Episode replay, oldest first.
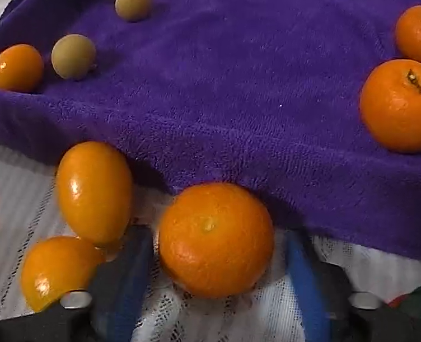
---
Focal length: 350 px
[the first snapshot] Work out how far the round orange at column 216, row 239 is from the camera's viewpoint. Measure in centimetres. That's 10.4 cm.
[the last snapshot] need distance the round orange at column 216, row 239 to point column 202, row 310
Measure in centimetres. Roughly 3.3 cm in a straight line.
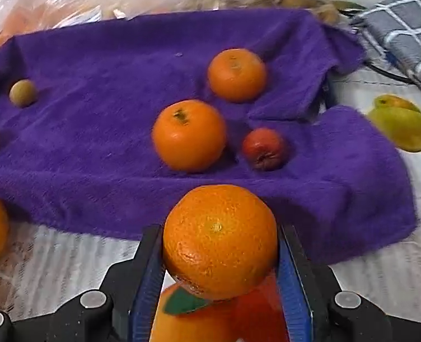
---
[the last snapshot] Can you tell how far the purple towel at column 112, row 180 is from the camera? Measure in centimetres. Somewhere near 16.0 cm.
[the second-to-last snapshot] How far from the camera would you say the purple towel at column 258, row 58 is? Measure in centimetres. I'd estimate 18.5 cm.
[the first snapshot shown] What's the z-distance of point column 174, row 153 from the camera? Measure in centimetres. Approximately 12.3 cm.
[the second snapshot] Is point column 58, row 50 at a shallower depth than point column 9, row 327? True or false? false
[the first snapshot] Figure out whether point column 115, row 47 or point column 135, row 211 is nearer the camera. Point column 135, row 211 sits closer.
